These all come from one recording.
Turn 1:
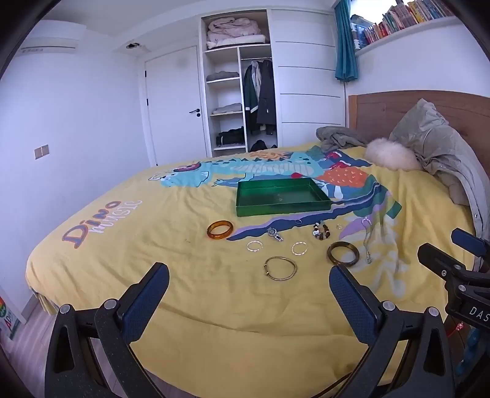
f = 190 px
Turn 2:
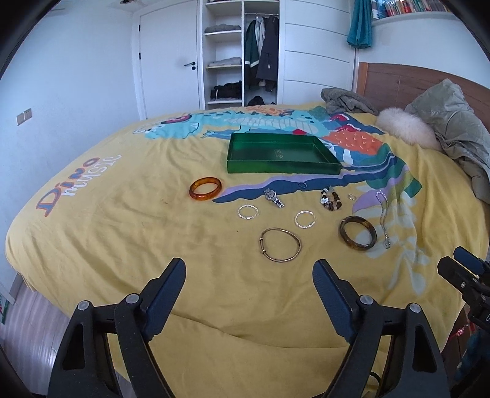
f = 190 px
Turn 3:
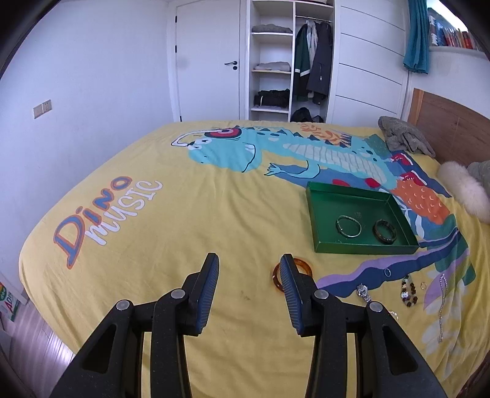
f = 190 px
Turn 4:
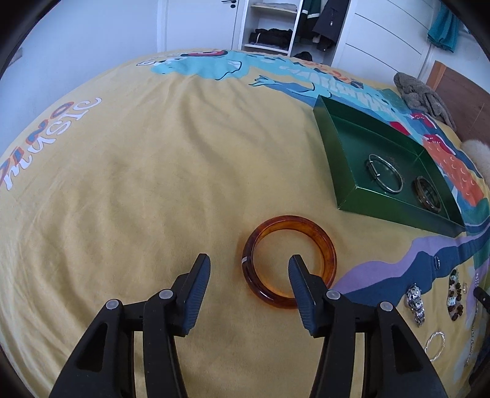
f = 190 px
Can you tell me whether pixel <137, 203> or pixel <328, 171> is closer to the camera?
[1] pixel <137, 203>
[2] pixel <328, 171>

[1]

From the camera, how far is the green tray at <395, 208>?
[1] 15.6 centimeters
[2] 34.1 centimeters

[1]

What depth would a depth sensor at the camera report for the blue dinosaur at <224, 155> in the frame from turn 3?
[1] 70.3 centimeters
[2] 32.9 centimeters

[1]

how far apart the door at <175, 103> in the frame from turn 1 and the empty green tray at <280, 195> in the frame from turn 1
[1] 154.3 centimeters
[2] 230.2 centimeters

[2]

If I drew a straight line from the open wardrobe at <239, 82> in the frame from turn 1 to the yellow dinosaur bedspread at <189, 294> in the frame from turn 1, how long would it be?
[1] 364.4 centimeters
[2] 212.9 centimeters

[2]

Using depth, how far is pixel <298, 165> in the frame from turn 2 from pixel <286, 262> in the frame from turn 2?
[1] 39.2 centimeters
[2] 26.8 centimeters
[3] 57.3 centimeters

[2]

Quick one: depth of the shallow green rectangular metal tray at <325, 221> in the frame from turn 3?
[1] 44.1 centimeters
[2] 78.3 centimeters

[1]

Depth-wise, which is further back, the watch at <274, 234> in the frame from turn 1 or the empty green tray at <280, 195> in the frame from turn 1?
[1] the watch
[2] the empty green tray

[2]

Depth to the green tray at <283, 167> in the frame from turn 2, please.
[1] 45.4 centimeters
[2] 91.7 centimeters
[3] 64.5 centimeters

[1]

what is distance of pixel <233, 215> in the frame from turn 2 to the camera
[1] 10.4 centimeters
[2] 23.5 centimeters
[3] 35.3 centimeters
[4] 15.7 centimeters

[3]

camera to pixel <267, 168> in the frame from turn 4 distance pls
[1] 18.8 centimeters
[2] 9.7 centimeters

[1]

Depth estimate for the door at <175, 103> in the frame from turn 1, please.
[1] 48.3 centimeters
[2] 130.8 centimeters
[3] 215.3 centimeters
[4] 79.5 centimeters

[3]

